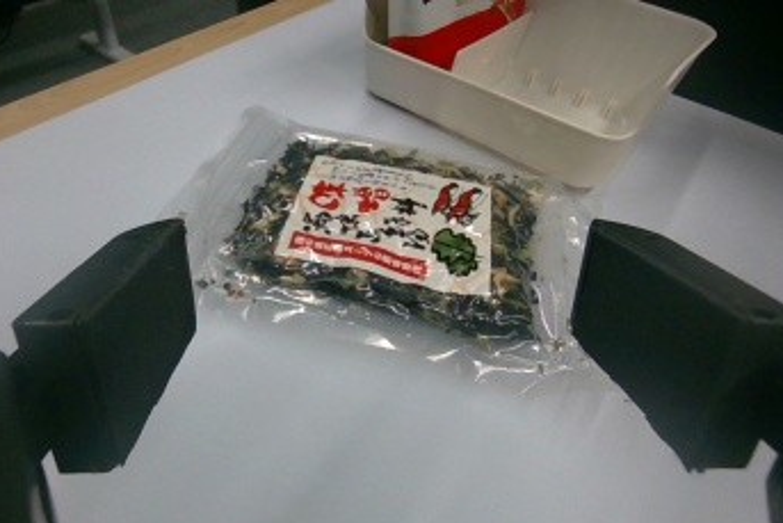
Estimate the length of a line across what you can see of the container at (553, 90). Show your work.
True size ~ 21.8 cm
Edge pixels: (373, 93), (670, 93)
Size in the image = 670 - 373 = 297 px
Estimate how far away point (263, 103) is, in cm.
41.1
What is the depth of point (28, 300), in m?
0.265
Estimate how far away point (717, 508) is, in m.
0.226
